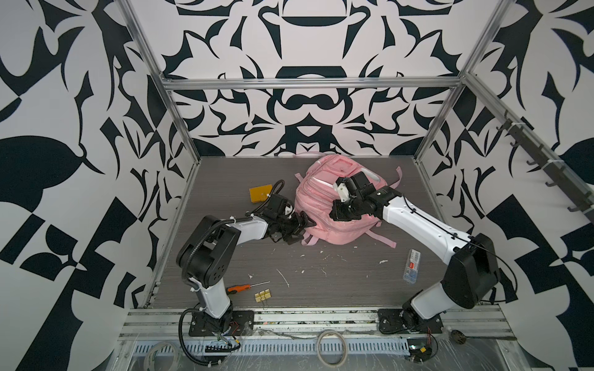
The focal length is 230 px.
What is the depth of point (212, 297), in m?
0.570
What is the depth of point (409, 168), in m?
1.238
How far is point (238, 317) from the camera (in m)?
0.762
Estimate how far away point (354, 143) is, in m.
1.231
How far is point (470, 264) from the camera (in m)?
0.431
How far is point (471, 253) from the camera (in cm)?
49.2
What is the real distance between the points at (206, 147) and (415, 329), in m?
1.164
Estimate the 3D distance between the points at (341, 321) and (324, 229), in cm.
30.5
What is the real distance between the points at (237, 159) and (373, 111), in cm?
73.1
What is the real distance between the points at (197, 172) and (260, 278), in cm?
66.8
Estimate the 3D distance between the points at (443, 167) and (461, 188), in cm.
15.1
